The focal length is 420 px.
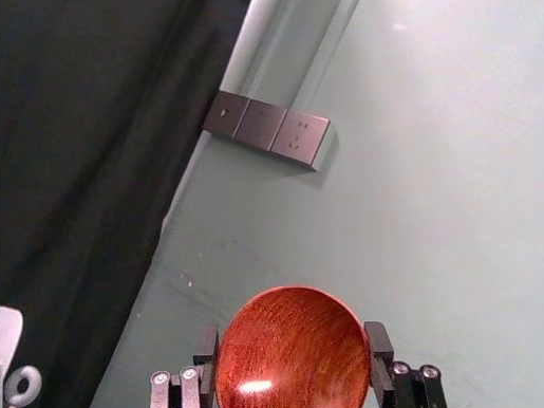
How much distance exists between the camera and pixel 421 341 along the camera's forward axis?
62.1 cm

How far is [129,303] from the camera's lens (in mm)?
853

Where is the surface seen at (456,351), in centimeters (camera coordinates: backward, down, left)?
(-59.8, 20.8, -26.0)

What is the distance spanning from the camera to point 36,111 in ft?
2.241

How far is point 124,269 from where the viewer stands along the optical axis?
2.757ft

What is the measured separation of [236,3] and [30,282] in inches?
26.95

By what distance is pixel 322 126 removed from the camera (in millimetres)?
721

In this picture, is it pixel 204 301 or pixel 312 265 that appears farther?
pixel 204 301

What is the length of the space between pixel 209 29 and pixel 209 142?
0.755ft

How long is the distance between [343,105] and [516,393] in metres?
0.509

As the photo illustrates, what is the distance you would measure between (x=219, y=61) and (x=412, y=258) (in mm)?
542

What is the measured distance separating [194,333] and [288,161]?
0.373 meters

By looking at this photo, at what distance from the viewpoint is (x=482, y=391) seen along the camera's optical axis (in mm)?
576

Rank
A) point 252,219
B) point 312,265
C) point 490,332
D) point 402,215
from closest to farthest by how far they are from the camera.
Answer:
point 490,332 < point 402,215 < point 312,265 < point 252,219

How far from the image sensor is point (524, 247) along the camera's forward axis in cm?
58.7

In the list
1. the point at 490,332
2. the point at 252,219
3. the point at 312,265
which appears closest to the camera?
the point at 490,332

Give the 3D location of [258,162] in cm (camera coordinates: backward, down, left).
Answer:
(-81.7, -8.2, 2.7)

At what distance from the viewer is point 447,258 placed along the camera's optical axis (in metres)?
0.629

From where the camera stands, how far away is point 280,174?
0.788m

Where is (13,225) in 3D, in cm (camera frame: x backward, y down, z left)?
(-72.2, 3.8, 45.8)

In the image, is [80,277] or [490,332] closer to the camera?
[490,332]

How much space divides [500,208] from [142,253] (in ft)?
2.132

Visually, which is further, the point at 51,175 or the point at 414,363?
the point at 51,175
